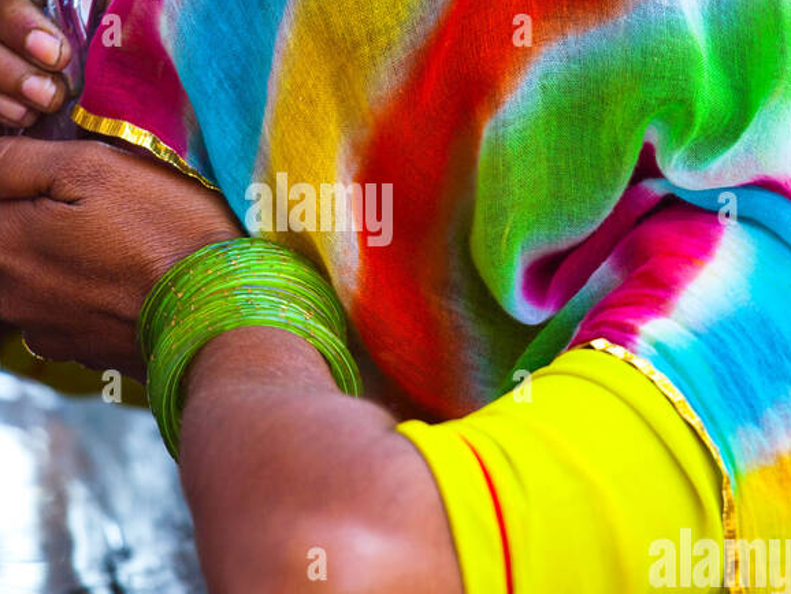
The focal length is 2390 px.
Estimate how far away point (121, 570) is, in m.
1.18
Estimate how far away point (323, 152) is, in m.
0.85
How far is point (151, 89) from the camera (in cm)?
89.4
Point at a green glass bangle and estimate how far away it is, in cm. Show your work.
Position in the image: (236, 305)
Endpoints: (140, 345), (330, 288)
Size in pixels = √((330 − 140)² + (345 − 288)²) = 198 px
Real size ≈ 6.9 cm
Distance from the camera = focal length × real size / size in pixels = 2390 × 6.9 / 198 = 83.3 cm
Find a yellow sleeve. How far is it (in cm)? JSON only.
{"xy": [569, 524], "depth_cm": 73.6}
